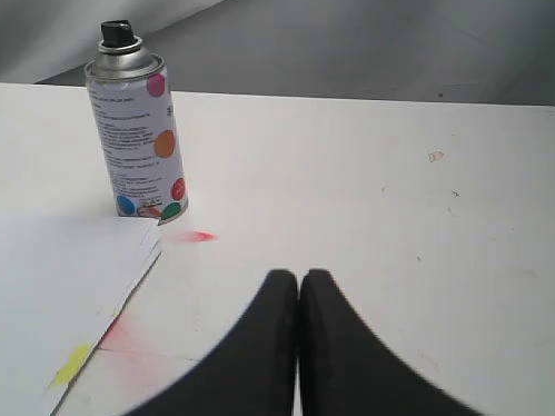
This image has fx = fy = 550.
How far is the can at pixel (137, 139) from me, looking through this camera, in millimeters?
423 millimeters

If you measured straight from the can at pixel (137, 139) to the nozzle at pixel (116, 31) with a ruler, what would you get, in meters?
0.080 meters

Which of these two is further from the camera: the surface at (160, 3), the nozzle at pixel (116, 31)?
The surface at (160, 3)

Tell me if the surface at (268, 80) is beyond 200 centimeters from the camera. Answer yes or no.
No

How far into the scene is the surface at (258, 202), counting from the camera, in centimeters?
48.8 centimeters

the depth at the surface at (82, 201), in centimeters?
50.4 centimeters

